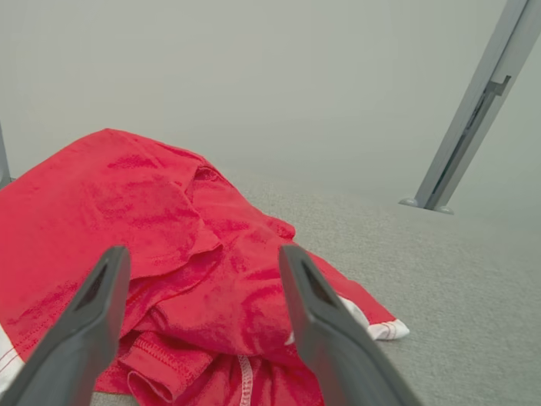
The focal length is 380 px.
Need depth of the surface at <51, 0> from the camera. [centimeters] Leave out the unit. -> 68
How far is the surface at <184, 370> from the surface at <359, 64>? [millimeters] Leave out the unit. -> 661
